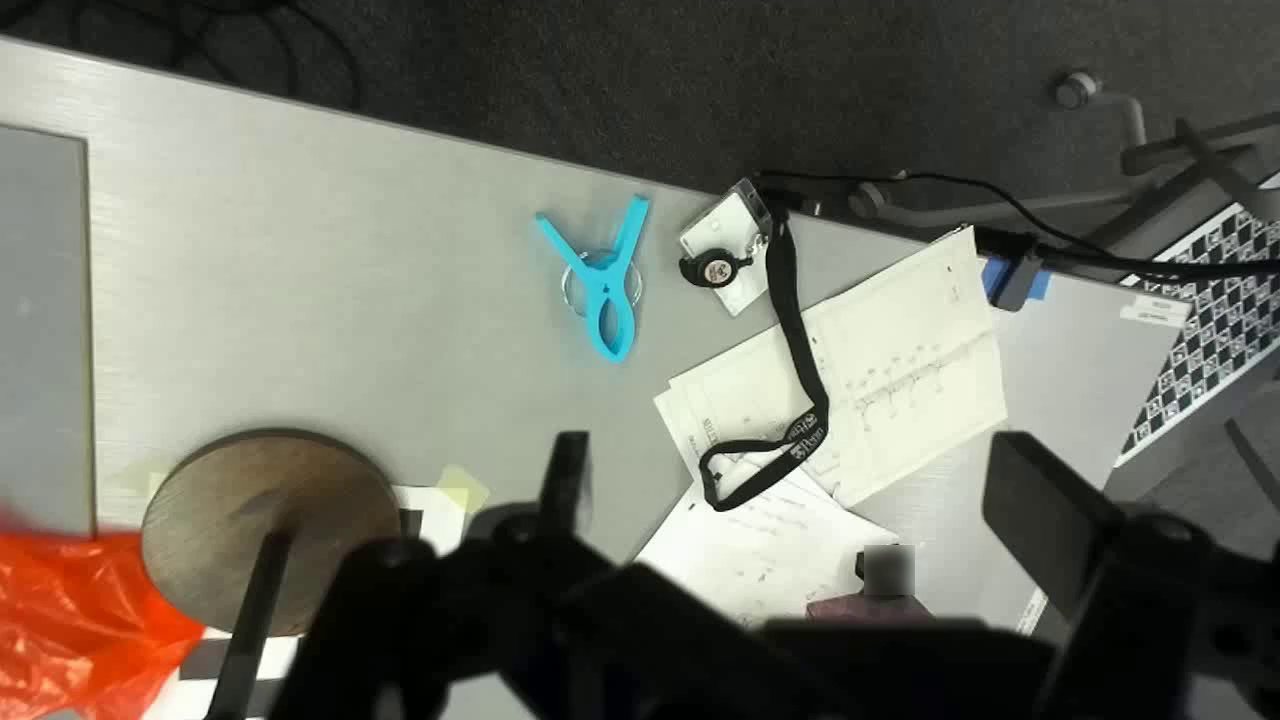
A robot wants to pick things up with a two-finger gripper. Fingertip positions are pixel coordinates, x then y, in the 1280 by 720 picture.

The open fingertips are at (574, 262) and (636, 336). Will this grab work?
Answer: No

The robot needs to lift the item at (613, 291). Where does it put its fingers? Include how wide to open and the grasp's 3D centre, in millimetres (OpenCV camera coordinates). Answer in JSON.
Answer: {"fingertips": [[565, 291], [636, 275]], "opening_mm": 54, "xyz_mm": [-30, -57, 540]}

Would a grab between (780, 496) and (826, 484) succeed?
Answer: No

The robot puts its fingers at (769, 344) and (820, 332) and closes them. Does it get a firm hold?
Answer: Yes

